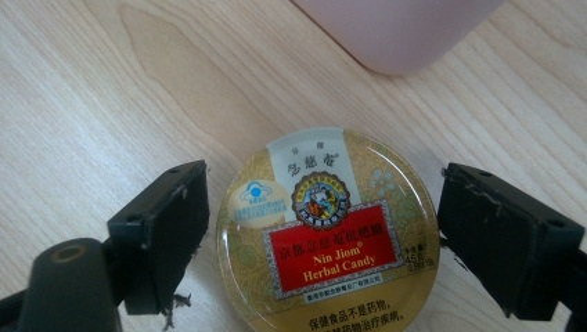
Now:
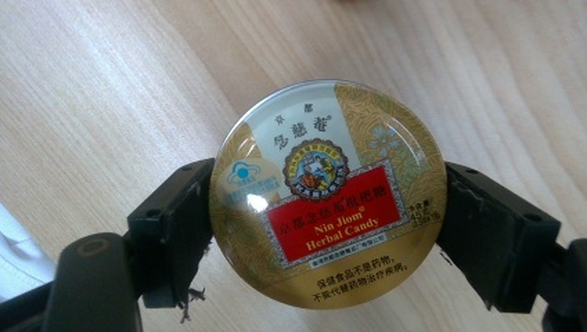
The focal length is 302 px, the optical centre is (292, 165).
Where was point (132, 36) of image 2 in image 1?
[166, 156]
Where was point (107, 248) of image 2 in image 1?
on the gripper
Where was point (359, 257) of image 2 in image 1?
moved
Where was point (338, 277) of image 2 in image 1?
moved
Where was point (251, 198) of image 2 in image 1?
moved
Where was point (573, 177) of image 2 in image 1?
out of view
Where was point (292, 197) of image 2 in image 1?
moved
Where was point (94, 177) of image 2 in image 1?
out of view
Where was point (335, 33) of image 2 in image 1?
[392, 112]
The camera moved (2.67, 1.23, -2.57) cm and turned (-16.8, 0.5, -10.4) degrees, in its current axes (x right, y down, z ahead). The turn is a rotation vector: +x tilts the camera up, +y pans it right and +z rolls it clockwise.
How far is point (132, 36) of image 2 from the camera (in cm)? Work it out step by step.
Same point in image 1: (166, 156)
Lens distortion: small
With the camera's turn undone = (166, 156) rotated by (16.8, -0.5, 10.4) degrees = (167, 39)
Parallax in x = 167 - 132 = 35 px
Pixels from centre = 167 - 292 = -125 px
Depth = (focal length × move right - pixels from centre × move ahead) / parallax = (302 × 2.67 - (-125) × (-2.57)) / 35 = (806.34 - 321.25) / 35 = 485.09 / 35 = 13.9 cm
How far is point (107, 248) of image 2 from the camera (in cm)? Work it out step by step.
Same point in image 1: it moves with the camera, so can't triangulate
Depth by eye ≈ 6.3 cm
